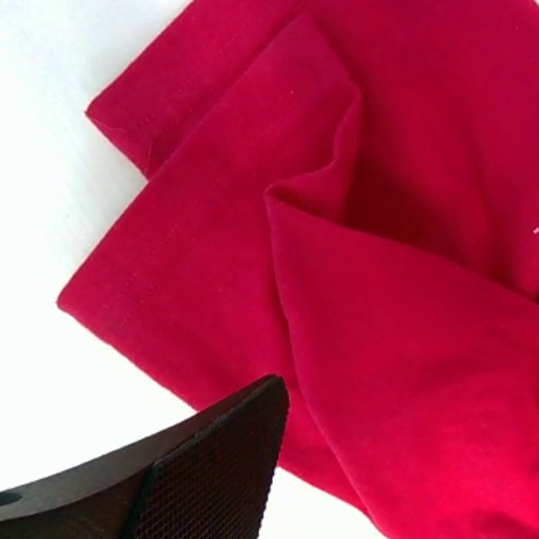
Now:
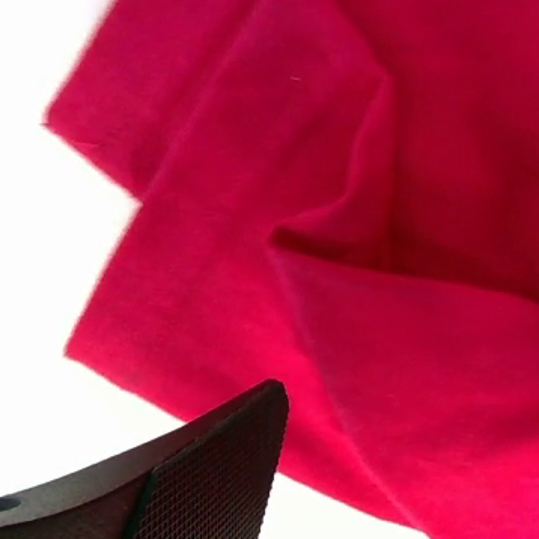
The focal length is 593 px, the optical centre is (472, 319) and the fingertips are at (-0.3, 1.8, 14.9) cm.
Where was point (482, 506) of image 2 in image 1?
[405, 457]
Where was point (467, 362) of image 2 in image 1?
[403, 309]
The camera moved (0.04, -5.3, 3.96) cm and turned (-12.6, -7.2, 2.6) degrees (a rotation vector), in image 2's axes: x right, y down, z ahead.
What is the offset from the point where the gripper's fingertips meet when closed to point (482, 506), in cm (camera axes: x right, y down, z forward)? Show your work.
In image 1: (405, 457)
Lens distortion: small
Without the rotation = (405, 457) rotated by (12.6, 7.2, -2.6) degrees = (484, 325)
Parallax in y = 325 − 506 = -181 px
Pixels from centre = 325 − 319 = 6 px
Depth = (focal length × move down − pixels from centre × move ahead) / parallax = (593 × (-5.3) − 6 × 3.96) / (-181) = (-3142.9 − 23.76) / (-181) = -3166.66 / (-181) = 17.5 cm
Right of the camera = (x − centre x) × depth / focal length = (482 − 472) × 17.5 / 593 = 0.3 cm
Down from the camera = (y − centre y) × depth / focal length = (506 − 319) × 17.5 / 593 = 5.5 cm
From the fingertips = (right, down, depth) − fingertips = (0.3, 5.5, 17.5) − (-0.3, 1.8, 14.9) = (0.6, 3.7, 2.6) cm
Would closing now pinch that exact spot? no
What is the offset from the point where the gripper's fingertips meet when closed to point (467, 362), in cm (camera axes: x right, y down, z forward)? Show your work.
In image 1: (403, 309)
Lens distortion: small
Without the rotation = (403, 309) rotated by (12.6, 7.2, -2.6) degrees = (474, 178)
Parallax in y = 178 − 362 = -184 px
Pixels from centre = 178 − 319 = -141 px
Depth = (focal length × move down − pixels from centre × move ahead) / parallax = (593 × (-5.3) − (-141) × 3.96) / (-184) = (-3142.9 − (-558.36)) / (-184) = -2584.54 / (-184) = 14.0 cm
Right of the camera = (x − centre x) × depth / focal length = (467 − 472) × 14.0 / 593 = -0.1 cm
Down from the camera = (y − centre y) × depth / focal length = (362 − 319) × 14.0 / 593 = 1.0 cm
From the fingertips = (right, down, depth) − fingertips = (-0.1, 1.0, 14.0) − (-0.3, 1.8, 14.9) = (0.2, -0.8, -0.9) cm
Would closing now pinch that exact spot? maybe
